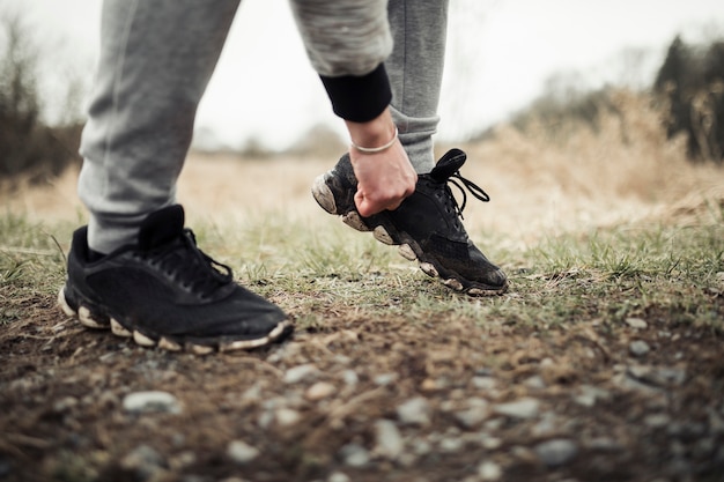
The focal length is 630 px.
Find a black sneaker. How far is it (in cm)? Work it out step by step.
Location: (167, 294)
Edge pixels: (69, 266), (289, 326)
Span in pixels = √((289 − 69)² + (326 − 266)²) = 228 px
Actual span ≈ 26.7 cm
Distance = focal length × actual span / span in pixels = 630 × 26.7 / 228 = 73.8 cm
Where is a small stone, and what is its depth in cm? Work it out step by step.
Location: (152, 402)
Edge pixels: (123, 401), (179, 405)
Span in pixels = √((179 − 123)² + (405 − 401)²) = 56 px
Actual span ≈ 5.7 cm
Distance = focal length × actual span / span in pixels = 630 × 5.7 / 56 = 64.1 cm
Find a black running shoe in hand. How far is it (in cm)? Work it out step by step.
Location: (421, 223)
Edge pixels: (326, 172), (507, 281)
Span in pixels = √((507 − 326)² + (281 − 172)²) = 211 px
Actual span ≈ 31.0 cm
Distance = focal length × actual span / span in pixels = 630 × 31.0 / 211 = 92.6 cm
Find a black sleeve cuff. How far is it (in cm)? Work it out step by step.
Location: (360, 95)
Edge pixels: (330, 97), (391, 90)
Span in pixels = √((391 − 330)² + (97 − 90)²) = 61 px
Actual span ≈ 7.3 cm
Distance = focal length × actual span / span in pixels = 630 × 7.3 / 61 = 75.4 cm
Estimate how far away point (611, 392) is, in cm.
62.6
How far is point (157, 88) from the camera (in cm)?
67.5
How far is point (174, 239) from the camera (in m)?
0.758
